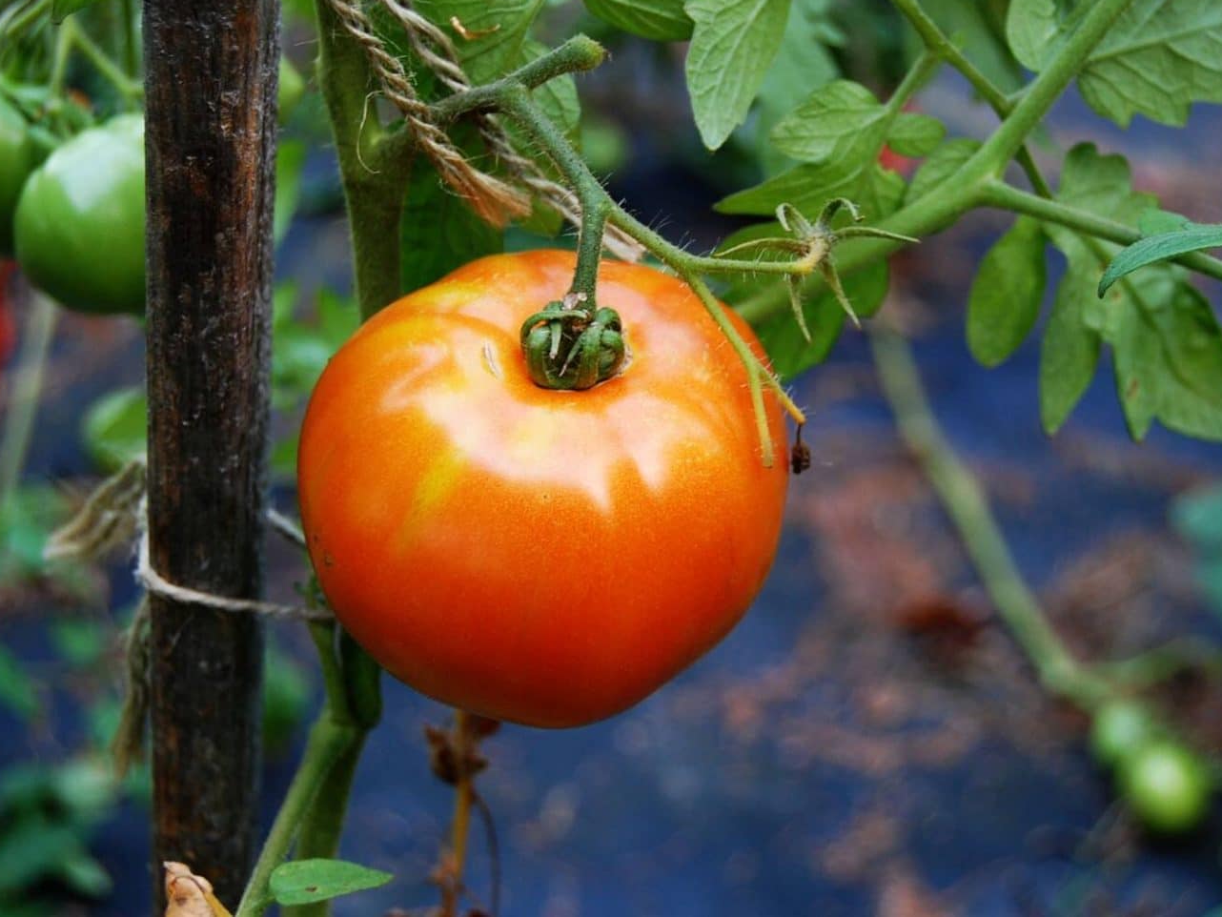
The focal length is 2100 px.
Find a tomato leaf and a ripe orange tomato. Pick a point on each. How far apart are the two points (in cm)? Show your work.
Tomato leaf: pixel (1152, 326), depth ≈ 43.9 cm
Ripe orange tomato: pixel (536, 493), depth ≈ 35.8 cm
Difference in the image plane ≈ 13.1 cm
Depth difference = 43.9 − 35.8 = 8.1 cm
Total distance = √(difference in the image plane² + depth difference²) = √(13.1² + 8.1²) = 15.4 cm
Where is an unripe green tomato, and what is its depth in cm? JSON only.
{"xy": [88, 220], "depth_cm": 45.6}
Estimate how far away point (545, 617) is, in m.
0.360
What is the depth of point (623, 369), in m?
0.374
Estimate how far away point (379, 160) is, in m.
0.395
